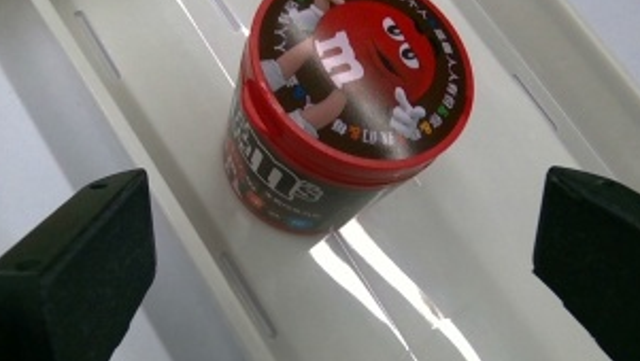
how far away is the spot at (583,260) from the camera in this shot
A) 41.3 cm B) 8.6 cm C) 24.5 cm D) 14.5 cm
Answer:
B)
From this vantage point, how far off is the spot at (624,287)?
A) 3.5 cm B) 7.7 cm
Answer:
B)
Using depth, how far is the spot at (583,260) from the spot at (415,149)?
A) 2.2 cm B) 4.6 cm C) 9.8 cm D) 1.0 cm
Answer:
B)
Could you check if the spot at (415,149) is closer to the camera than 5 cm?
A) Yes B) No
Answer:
B)
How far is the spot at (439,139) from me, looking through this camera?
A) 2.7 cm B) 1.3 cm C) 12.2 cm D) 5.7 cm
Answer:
C)
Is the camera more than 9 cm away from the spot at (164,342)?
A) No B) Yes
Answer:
B)
